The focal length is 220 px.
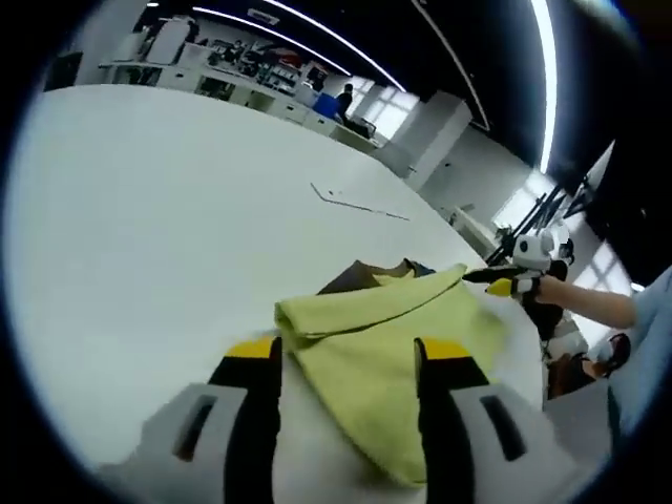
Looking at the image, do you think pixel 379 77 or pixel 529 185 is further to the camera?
pixel 379 77

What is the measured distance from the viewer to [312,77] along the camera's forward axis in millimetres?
3931

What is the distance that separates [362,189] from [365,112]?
21.397ft

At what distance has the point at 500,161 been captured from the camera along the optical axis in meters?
3.820

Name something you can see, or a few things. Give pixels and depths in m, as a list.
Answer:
- broad white table (158, 210): 0.149 m
- yellow garment (399, 336): 0.187 m

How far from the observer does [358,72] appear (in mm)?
5519

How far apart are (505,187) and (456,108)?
197.8 centimetres

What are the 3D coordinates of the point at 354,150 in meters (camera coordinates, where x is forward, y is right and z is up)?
(0.992, 0.040, 0.459)

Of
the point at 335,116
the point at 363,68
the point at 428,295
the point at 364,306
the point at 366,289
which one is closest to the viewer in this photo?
the point at 364,306

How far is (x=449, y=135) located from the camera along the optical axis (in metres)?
3.799

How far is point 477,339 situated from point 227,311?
32.3 cm

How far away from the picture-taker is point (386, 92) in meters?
5.316

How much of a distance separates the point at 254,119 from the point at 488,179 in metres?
5.031

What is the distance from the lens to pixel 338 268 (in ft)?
0.788

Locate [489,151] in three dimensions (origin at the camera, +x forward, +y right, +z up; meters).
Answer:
(3.965, 3.311, 2.184)

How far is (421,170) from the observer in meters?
4.191

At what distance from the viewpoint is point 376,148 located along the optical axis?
284.2 cm

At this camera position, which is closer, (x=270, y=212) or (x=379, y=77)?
(x=270, y=212)
